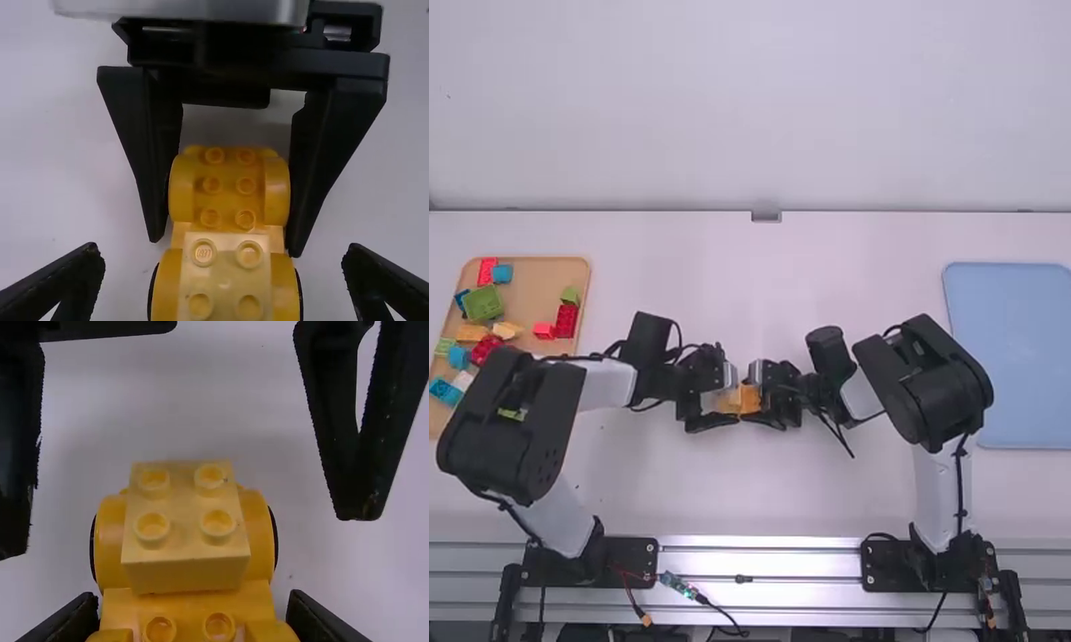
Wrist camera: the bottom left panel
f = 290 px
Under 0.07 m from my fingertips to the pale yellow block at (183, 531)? Yes
